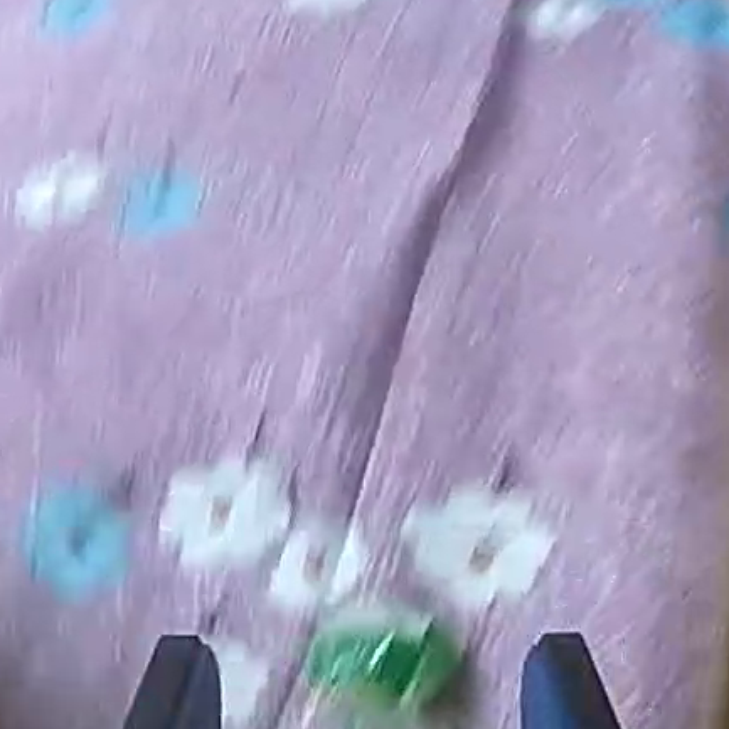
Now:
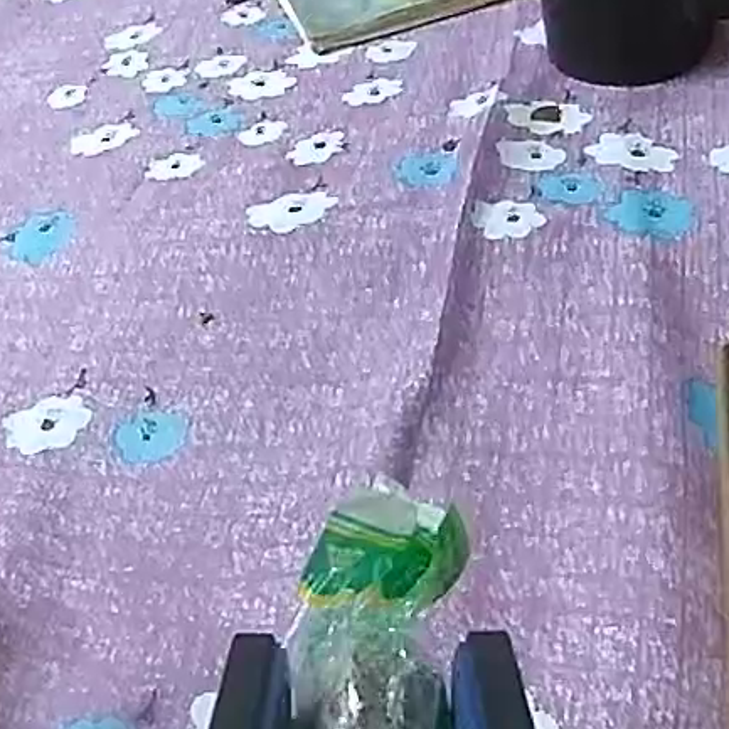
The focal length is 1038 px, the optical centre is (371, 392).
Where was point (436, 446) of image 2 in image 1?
[458, 229]
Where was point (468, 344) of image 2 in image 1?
[504, 130]
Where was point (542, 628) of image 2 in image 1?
[550, 431]
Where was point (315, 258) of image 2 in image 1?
[354, 37]
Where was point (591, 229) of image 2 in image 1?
[647, 31]
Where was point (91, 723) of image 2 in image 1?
[68, 494]
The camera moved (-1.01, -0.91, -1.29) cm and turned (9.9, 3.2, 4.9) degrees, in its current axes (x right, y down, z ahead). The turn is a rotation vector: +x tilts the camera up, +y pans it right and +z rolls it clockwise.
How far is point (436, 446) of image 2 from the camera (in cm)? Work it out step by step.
Same point in image 1: (458, 229)
Lens distortion: small
With the camera's turn undone = (458, 229) rotated by (-9.9, -3.2, -4.9) degrees = (393, 405)
Parallax in x = 393 − 436 = -43 px
Pixels from centre = 393 − 371 = 22 px
Depth = (focal length × move right − pixels from centre × move ahead) / parallax = (1038 × (-1.01) − 22 × (-1.29)) / (-43) = (-1048.38 − (-28.38)) / (-43) = -1020 / (-43) = 23.7 cm
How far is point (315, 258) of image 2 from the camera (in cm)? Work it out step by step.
Same point in image 1: (354, 37)
Lens distortion: too large to triangulate
Depth by eye ≈ 29.0 cm
